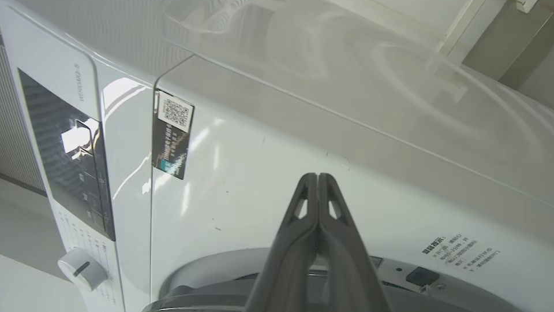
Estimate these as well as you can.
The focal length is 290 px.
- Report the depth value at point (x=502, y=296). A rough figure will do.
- 19 cm
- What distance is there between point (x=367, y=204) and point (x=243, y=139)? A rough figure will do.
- 9 cm
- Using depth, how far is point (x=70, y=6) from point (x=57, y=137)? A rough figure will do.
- 10 cm
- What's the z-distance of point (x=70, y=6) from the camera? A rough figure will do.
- 21 cm
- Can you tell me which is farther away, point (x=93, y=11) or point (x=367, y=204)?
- point (x=93, y=11)
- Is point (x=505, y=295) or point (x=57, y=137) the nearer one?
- point (x=505, y=295)
